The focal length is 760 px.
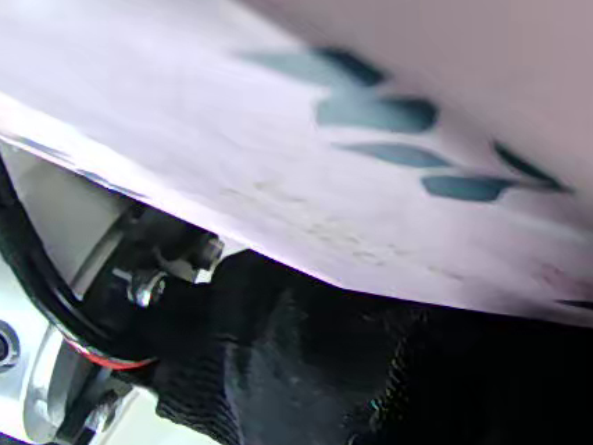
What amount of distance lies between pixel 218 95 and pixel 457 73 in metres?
0.024

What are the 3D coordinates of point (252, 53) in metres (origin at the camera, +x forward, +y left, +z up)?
(0.060, 0.003, 0.013)

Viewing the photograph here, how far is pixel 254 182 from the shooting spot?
0.095 metres

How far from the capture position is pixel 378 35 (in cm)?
5.4

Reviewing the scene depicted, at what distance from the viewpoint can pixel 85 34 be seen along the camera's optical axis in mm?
70

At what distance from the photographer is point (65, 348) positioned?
21.4cm

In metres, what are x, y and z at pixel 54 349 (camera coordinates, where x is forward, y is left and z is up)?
(0.214, 0.057, -0.031)

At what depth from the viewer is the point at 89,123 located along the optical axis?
96 millimetres

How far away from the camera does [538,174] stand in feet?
0.207

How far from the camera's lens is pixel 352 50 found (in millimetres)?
54

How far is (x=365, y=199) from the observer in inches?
3.34

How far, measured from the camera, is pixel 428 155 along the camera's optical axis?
0.220ft

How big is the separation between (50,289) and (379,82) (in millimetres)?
157

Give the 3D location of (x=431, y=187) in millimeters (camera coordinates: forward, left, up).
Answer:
(74, -13, 3)
